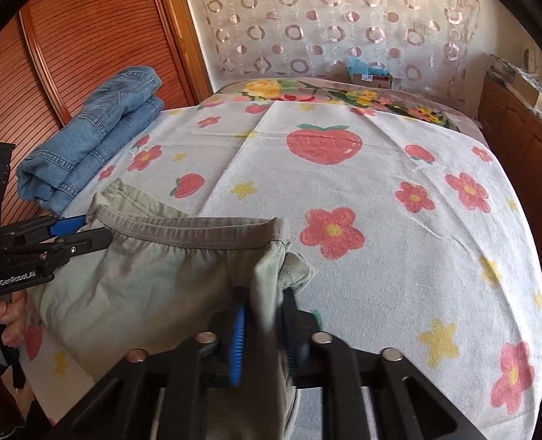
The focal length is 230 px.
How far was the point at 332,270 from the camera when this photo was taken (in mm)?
146

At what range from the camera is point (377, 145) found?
23.1cm

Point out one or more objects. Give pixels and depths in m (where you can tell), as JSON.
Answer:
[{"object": "pants", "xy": [145, 280], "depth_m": 0.150}, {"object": "strawberry-and-flower towel cover", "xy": [377, 224], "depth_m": 0.166}, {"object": "wooden wardrobe", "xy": [58, 73]}]

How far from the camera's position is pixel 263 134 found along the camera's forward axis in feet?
0.874

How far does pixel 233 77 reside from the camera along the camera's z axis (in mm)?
1890

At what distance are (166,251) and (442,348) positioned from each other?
206 millimetres

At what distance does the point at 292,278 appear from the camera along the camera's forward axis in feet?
0.437

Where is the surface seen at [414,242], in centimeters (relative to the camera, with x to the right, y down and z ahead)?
(10.8, 1.5, 15.1)

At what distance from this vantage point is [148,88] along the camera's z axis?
321 mm

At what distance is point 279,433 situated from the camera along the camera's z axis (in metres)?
0.079

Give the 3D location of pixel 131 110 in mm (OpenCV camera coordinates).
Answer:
(-231, -190, 312)

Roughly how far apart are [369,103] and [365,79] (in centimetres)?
67.4

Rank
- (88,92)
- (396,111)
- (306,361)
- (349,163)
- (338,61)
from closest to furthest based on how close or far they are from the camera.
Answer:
(306,361) < (349,163) < (88,92) < (396,111) < (338,61)

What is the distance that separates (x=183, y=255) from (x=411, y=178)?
0.699ft

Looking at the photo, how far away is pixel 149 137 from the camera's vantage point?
0.320m

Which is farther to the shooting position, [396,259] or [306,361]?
[396,259]

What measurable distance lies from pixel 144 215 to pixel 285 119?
0.210 meters

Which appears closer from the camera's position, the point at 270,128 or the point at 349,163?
the point at 349,163
